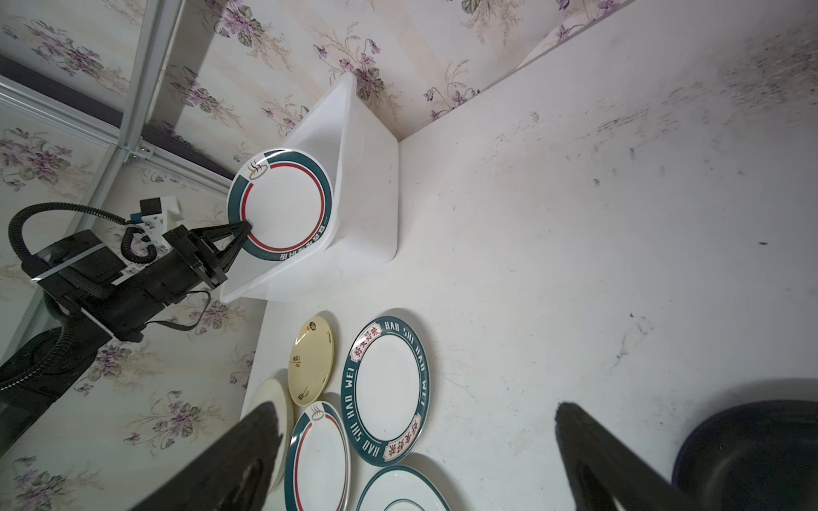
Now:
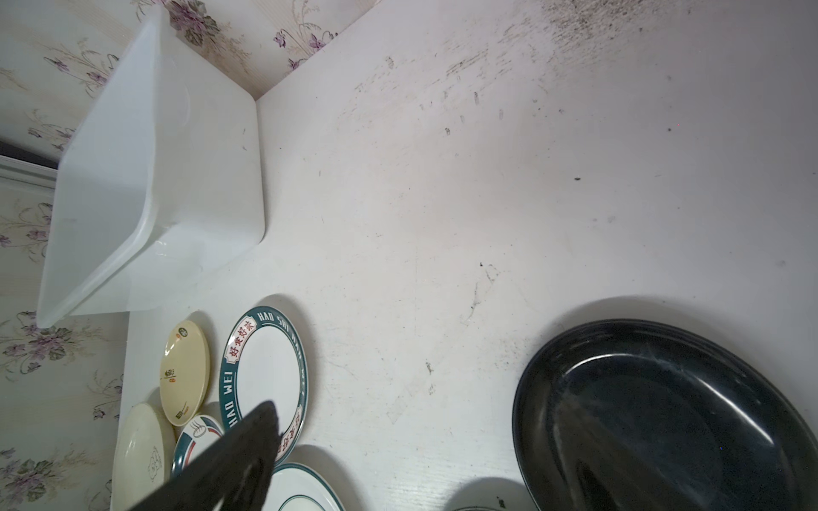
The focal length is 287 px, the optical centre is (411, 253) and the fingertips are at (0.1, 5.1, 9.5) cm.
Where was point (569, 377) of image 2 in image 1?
[750, 457]
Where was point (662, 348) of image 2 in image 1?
out of view
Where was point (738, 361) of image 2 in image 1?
out of view
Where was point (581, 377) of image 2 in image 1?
[766, 462]
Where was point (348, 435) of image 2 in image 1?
[464, 455]
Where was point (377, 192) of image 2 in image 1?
[513, 231]
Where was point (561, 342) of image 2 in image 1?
[743, 416]
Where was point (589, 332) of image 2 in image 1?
[780, 412]
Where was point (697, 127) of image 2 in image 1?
out of view
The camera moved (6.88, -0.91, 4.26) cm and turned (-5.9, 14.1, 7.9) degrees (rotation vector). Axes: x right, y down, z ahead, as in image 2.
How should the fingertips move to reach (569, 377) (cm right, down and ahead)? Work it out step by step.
Match in image 1: (750, 457)
Lens distortion: small
Without the rotation = (750, 457) rotated by (5.9, -14.1, -7.9) degrees = (621, 348)
Parallax in x = 621 - 569 = 52 px
Pixels from centre = 621 - 411 = 210 px
Depth = (focal length * move right - pixels from centre * move ahead) / parallax = (287 * 6.88 - 210 * 4.26) / 52 = (1974.56 - 894.6) / 52 = 1079.96 / 52 = 20.8 cm
Right of the camera ≈ 11.5 cm
Down from the camera ≈ 8.3 cm
Offset = (right, down, depth) - fingertips = (11.5, 8.3, 20.8) - (0.1, 5.1, 9.5) = (11.4, 3.2, 11.3) cm
Would closing now pinch that exact spot? no
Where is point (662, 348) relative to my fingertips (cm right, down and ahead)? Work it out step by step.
Match in image 1: out of view, so can't triangulate
Estimated depth ≈ 18.1 cm
Right of the camera ≈ 15.9 cm
Down from the camera ≈ 5.6 cm
Offset = (right, down, depth) - fingertips = (15.9, 5.6, 18.1) - (0.1, 5.1, 9.5) = (15.8, 0.5, 8.6) cm
Would closing now pinch that exact spot? no
